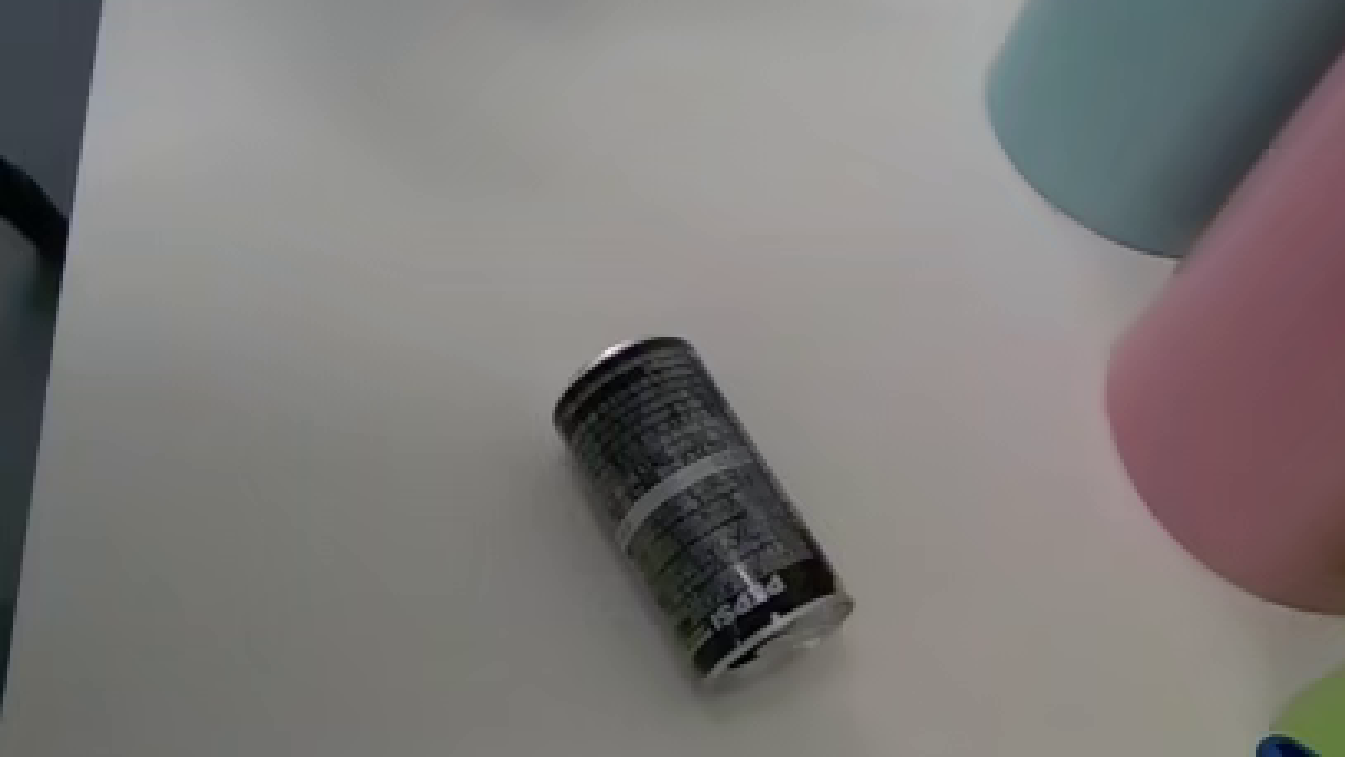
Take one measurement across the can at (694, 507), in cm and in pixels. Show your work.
Physical size ≈ 5.2 cm
Edge pixels: (618, 554), (765, 465)
Size in the image = √((765 − 618)² + (554 − 465)²) = 172 px
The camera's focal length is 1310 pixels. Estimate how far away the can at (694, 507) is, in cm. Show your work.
Distance = focal length × physical size / size in the image = 1310 × 5.2 / 172 = 39.6 cm
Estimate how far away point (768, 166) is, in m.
0.538
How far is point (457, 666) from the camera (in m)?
0.382
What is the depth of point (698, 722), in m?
0.395
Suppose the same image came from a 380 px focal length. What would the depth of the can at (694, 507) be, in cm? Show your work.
Distance = focal length × physical size / size in the image = 380 × 5.2 / 172 = 11.5 cm
